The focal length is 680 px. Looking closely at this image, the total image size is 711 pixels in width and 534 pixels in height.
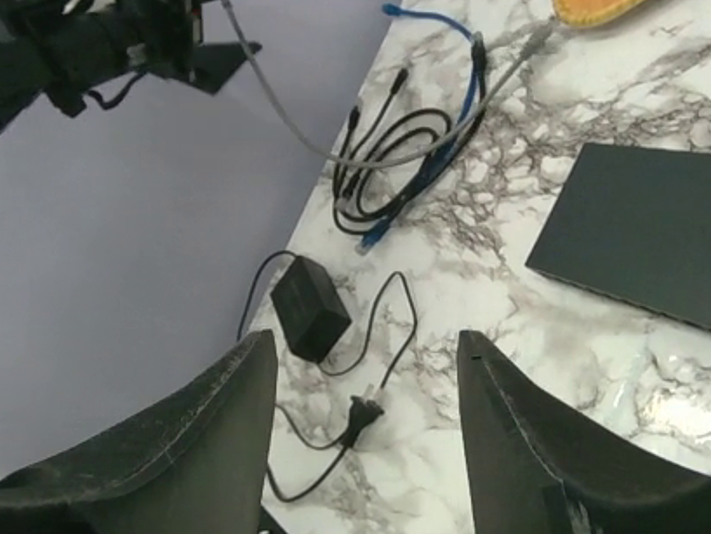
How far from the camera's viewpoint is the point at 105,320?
0.776 meters

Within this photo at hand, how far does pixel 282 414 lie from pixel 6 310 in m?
0.311

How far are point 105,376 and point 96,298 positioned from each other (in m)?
0.091

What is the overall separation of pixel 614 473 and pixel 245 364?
0.235 feet

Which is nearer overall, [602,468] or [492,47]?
[602,468]

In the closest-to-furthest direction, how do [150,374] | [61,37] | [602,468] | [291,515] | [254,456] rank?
[602,468]
[254,456]
[61,37]
[291,515]
[150,374]

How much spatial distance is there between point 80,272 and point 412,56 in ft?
1.448

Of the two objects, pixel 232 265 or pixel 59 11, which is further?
pixel 232 265

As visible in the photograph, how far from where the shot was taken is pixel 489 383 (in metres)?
0.110

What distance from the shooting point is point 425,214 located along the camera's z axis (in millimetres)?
633

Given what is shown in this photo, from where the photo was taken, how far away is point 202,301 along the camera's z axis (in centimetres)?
82.5

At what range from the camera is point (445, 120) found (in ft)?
2.176

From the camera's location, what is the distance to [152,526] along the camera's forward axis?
75mm

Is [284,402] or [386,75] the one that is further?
[386,75]

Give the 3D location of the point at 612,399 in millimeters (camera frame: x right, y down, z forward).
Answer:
(155, 80, 405)

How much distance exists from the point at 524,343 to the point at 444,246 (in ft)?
0.468

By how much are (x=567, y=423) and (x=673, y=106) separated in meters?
0.431

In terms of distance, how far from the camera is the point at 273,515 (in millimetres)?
631

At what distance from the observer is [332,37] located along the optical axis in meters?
0.855

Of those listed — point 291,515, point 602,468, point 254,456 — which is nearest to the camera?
point 602,468

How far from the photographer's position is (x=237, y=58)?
67.6 cm

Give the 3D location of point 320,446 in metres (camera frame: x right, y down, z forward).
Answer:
(-0.031, 0.161, 0.617)

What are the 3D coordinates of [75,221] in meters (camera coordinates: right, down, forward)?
(-0.300, -0.049, 0.746)
